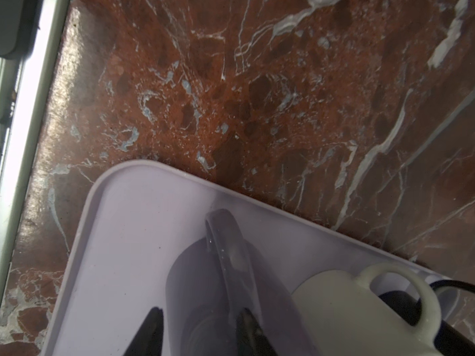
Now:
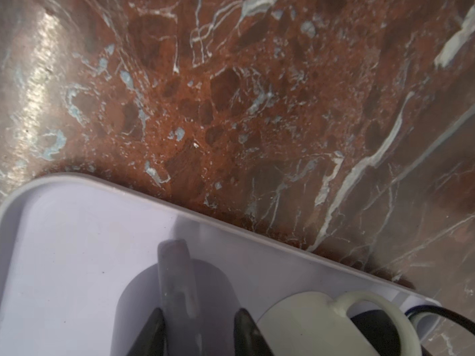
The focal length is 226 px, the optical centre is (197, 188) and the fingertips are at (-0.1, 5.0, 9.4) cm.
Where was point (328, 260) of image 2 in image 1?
[350, 238]
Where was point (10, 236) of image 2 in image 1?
[92, 213]
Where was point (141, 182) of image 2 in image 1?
[193, 168]
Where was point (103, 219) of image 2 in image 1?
[162, 198]
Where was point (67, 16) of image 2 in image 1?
[147, 41]
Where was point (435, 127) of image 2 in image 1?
[434, 117]
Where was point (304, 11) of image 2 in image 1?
[320, 29]
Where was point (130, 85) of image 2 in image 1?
[189, 90]
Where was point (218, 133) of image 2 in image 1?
[254, 126]
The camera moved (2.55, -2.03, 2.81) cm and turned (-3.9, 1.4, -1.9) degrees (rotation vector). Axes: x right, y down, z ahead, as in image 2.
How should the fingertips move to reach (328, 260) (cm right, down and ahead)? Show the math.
Same point in image 1: (350, 238)
Lens distortion: small
Without the rotation = (350, 238) rotated by (3.9, -1.4, 1.9) degrees = (339, 226)
Parallax in y = 226 - 260 = -34 px
Pixels from centre = 226 - 188 = 38 px
Depth = (focal length * move down - pixels from centre * move ahead) / parallax = (226 * (-2.03) - 38 * 2.81) / (-34) = (-458.78 - 106.78) / (-34) = -565.56 / (-34) = 16.6 cm
Right of the camera ~ 9.6 cm
Down from the camera ~ 5.0 cm
From the fingertips = (right, down, depth) - fingertips = (9.6, 5.0, 16.6) - (-0.1, 5.0, 9.4) = (9.7, 0.0, 7.2) cm
Between the fingers? no
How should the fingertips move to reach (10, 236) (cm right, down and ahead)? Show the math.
Same point in image 1: (92, 213)
Lens distortion: small
Without the rotation = (92, 213) rotated by (3.9, -1.4, 1.9) degrees = (85, 194)
Parallax in x = 85 - 10 = 75 px
Pixels from centre = 85 - 197 = -112 px
Depth = (focal length * move right - pixels from centre * move ahead) / parallax = (226 * 2.55 - (-112) * 2.81) / 75 = (576.3 - (-314.72)) / 75 = 891.02 / 75 = 11.9 cm
Right of the camera = (x - centre x) * depth / focal length = (10 - 197) * 11.9 / 226 = -9.8 cm
Down from the camera = (y - centre y) * depth / focal length = (236 - 188) * 11.9 / 226 = 2.5 cm
From the fingertips = (right, down, depth) - fingertips = (-9.8, 2.5, 11.9) - (-0.1, 5.0, 9.4) = (-9.7, -2.5, 2.5) cm
Between the fingers? no
